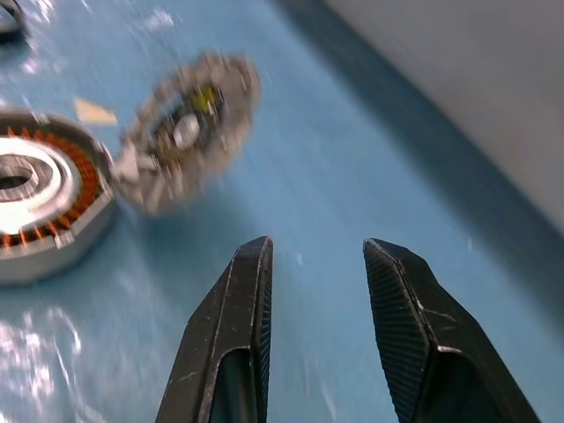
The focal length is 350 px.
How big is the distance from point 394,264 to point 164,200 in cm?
12.7

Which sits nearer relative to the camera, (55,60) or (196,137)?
(196,137)

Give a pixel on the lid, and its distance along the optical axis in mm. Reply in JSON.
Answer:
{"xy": [189, 120], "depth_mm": 185}

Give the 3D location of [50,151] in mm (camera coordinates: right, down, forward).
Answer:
(-126, -35, 191)

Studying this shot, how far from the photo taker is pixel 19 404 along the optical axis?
14.4 cm

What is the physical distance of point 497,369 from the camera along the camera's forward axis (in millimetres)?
57

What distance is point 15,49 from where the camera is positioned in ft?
0.90

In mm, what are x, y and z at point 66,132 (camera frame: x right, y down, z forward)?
(-124, -48, 202)

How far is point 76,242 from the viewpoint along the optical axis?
169mm

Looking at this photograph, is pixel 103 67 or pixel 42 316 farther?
pixel 103 67

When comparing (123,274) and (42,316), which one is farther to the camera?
(123,274)

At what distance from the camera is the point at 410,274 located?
0.07m

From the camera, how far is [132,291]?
188mm

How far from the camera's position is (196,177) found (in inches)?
6.51

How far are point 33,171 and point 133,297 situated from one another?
0.277ft

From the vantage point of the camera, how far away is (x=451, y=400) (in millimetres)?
61
